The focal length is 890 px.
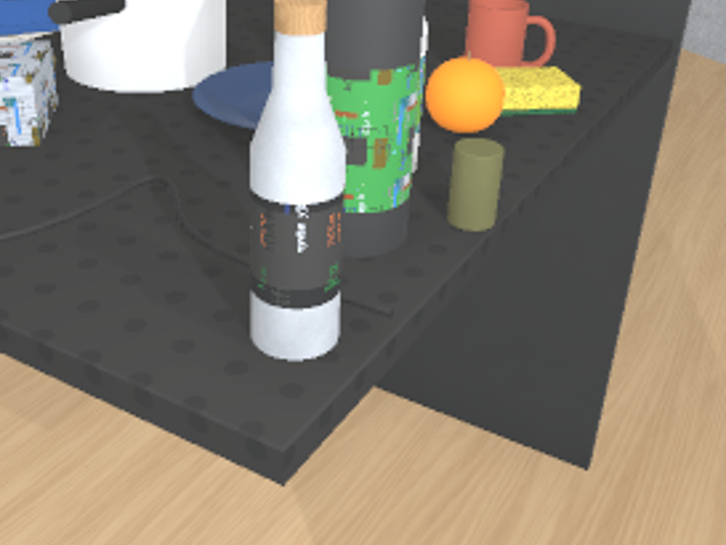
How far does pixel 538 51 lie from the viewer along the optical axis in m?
1.218

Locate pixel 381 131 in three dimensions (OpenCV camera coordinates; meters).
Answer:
(0.014, -0.106, 0.660)

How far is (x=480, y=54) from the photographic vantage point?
1.059 meters

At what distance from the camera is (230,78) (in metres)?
1.018

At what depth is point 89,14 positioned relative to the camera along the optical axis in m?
0.844

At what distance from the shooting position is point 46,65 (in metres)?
0.908

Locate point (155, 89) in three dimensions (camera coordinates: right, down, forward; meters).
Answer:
(-0.239, -0.213, 1.013)

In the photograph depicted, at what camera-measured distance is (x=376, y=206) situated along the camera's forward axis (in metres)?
0.692

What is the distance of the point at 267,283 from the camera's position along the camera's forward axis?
56.9 cm

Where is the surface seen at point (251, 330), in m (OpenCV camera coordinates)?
(-0.077, 0.039, 0.620)

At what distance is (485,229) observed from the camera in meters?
0.763

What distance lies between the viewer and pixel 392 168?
68.2 cm
